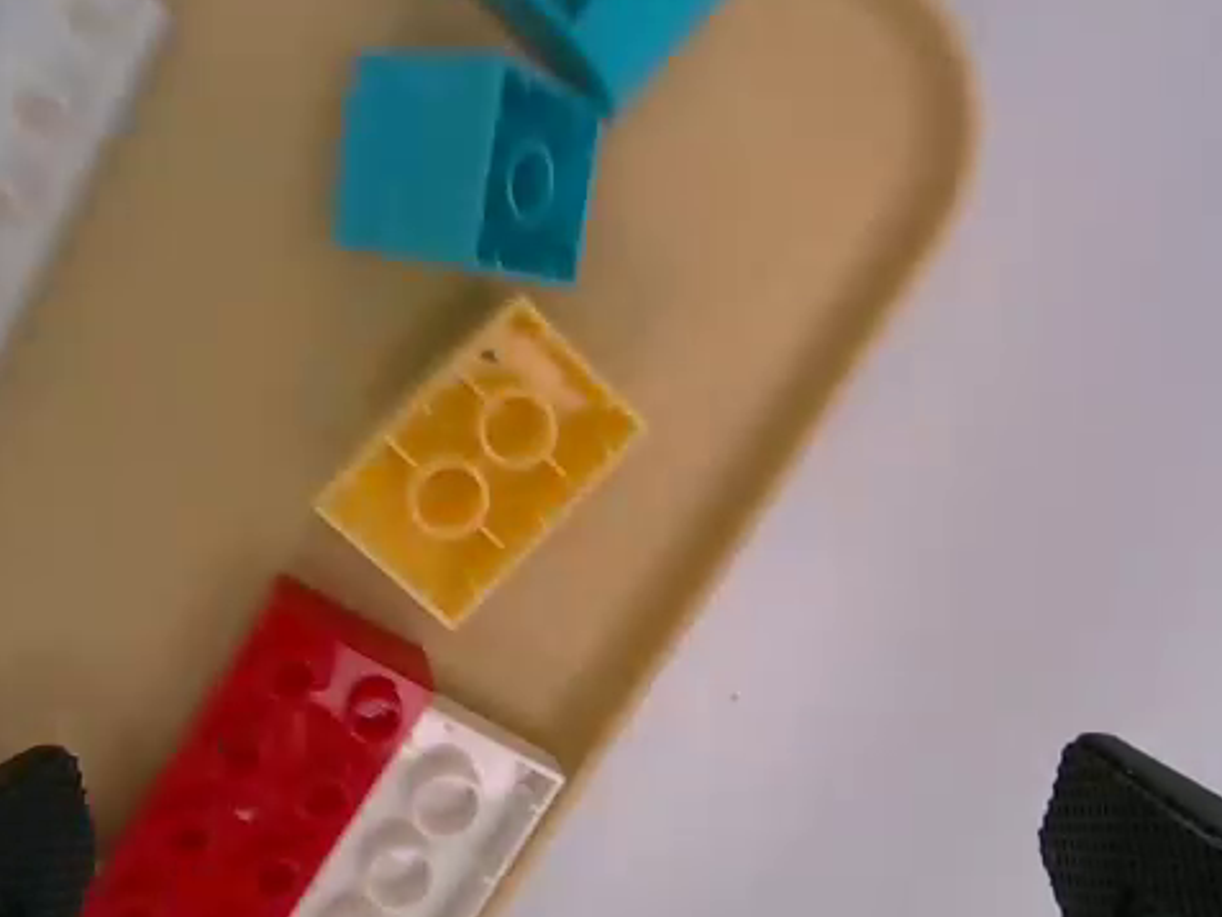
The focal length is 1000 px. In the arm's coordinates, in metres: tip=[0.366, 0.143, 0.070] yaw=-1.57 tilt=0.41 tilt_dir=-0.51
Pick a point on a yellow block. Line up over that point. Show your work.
Yellow block: at (513, 431)
Going straight down, the gripper lands at: (474, 591)
Error right in the picture ≈ 0.007 m
Error up in the picture ≈ 0.028 m
Picture right, in the arm's axes = (cos(yaw), sin(yaw)) = (cos(-1.57), sin(-1.57)) = (0.001, -1.000)
Picture up, in the arm's axes = (-sin(yaw), cos(yaw)) = (1.000, 0.001)
Move = error right × picture right + error up × picture up = 0.007 × (0.001, -1.000) + 0.028 × (1.000, 0.001) = (0.028, -0.007) m
Goal = tip + move = (0.366, 0.143) + (0.028, -0.007) = (0.394, 0.136) m
Distance to move = √(0.028² + (-0.007)²) = 0.029 m
Lined up before moving (within 0.02 m)? 0.029 ≥ 0.02, so no
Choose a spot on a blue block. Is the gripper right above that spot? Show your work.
Blue block: at (470, 154)
Going straight down, the gripper lands at: (474, 591)
Error right in the picture ≈ -0.001 m
Error up in the picture ≈ 0.071 m
Picture right, in the arm's axes = (cos(yaw), sin(yaw)) = (cos(-1.57), sin(-1.57)) = (0.001, -1.000)
Picture up, in the arm's axes = (-sin(yaw), cos(yaw)) = (1.000, 0.001)
Move = error right × picture right + error up × picture up = -0.001 × (0.001, -1.000) + 0.071 × (1.000, 0.001) = (0.071, 0.001) m
Goal = tip + move = (0.366, 0.143) + (0.071, 0.001) = (0.437, 0.144) m
Distance to move = √(0.071² + 0.001²) = 0.071 m
Lined up (within 0.02 m)? 0.071 ≥ 0.02, so no
